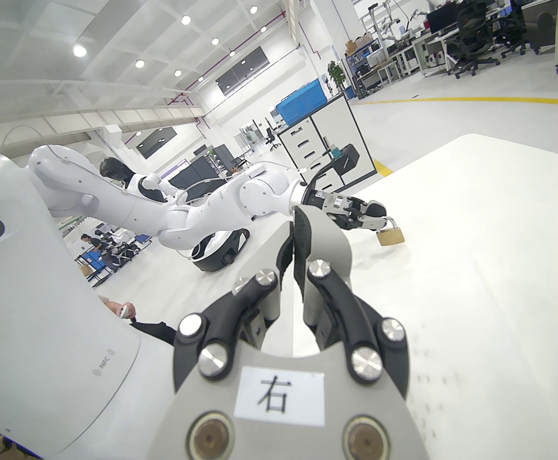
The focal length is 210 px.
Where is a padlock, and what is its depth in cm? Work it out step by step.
Position in the image: (388, 237)
Opposite edges: (377, 236), (398, 227)
Span in the image = √((398 − 377)² + (236 − 227)²) = 23 px
Actual span ≈ 4.4 cm
Depth = focal length × actual span / span in the image = 210 × 4.4 / 23 = 40.2 cm
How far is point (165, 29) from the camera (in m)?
4.156
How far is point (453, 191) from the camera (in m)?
0.438
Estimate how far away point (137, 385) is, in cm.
28.7
